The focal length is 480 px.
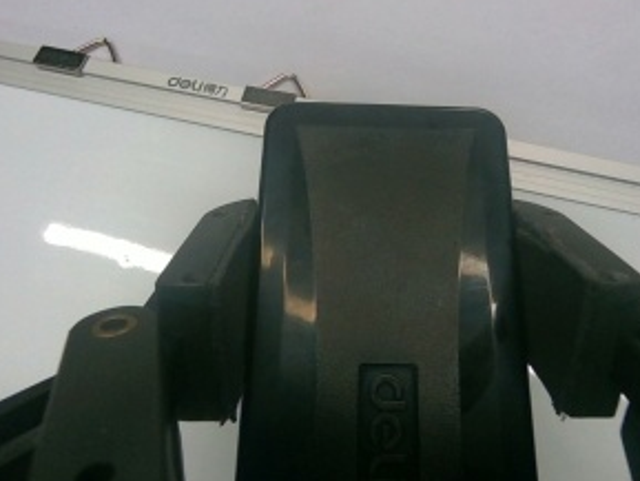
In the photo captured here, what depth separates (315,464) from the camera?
0.074m

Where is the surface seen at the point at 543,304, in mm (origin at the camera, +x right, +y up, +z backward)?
(38, -11, -81)

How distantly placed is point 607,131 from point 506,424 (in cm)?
14.0

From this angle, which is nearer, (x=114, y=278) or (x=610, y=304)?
(x=610, y=304)

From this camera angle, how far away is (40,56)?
17.9cm

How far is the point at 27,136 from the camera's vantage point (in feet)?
0.568

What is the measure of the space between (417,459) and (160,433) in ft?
0.128

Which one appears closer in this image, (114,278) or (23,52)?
(114,278)

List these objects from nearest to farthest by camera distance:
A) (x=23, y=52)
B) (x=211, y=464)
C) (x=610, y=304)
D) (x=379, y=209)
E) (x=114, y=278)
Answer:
(x=610, y=304) → (x=379, y=209) → (x=211, y=464) → (x=114, y=278) → (x=23, y=52)

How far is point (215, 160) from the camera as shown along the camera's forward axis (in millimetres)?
165

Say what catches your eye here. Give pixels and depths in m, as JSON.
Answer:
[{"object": "black board eraser", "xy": [386, 298], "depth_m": 0.082}]

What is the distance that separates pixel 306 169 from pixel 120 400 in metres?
0.054

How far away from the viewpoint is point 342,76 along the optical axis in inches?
7.29

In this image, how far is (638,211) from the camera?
15.0 centimetres

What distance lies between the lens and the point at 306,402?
3.04 inches

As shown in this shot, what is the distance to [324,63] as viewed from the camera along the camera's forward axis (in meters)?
0.188

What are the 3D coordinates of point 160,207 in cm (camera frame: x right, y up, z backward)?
(-5.2, 1.1, -16.1)

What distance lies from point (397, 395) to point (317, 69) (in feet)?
0.473
